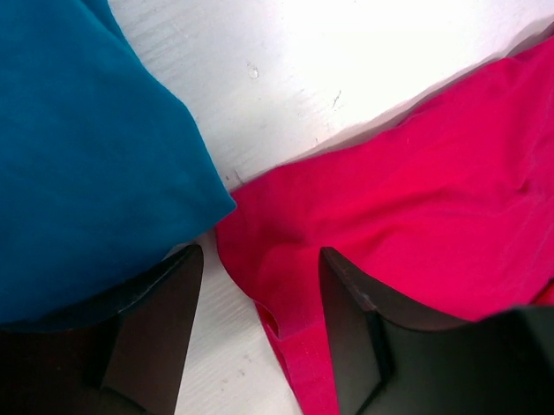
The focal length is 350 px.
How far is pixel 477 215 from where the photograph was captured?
230mm

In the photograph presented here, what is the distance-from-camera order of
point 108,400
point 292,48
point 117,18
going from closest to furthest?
1. point 108,400
2. point 117,18
3. point 292,48

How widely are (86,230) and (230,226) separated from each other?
0.072 metres

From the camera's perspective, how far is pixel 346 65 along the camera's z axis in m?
0.154

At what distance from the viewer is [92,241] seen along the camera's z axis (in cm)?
8.4

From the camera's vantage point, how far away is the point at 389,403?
6.8 centimetres

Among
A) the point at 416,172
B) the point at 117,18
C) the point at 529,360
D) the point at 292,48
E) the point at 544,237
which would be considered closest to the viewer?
the point at 529,360

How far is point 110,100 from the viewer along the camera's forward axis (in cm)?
8.1

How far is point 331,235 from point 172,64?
0.356ft

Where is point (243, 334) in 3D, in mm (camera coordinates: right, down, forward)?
(-17, 66, 176)

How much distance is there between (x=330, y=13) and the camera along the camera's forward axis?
0.468 ft

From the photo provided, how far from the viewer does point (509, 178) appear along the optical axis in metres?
0.228

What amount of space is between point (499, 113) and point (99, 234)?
22.2 cm

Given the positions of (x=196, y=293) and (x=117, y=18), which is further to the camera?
(x=196, y=293)

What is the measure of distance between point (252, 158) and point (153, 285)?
0.071m

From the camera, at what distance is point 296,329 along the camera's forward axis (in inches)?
6.54

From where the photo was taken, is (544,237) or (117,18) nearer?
(117,18)

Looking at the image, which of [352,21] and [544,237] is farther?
[544,237]

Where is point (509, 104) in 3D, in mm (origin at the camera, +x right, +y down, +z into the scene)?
(138, -61, 205)

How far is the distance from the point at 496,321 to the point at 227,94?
11.9 centimetres

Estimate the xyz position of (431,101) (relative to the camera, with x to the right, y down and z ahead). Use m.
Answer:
(0.081, -0.056, 0.182)

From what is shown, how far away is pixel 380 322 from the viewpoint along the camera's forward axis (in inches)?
2.72

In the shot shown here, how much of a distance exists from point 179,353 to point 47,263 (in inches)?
2.22
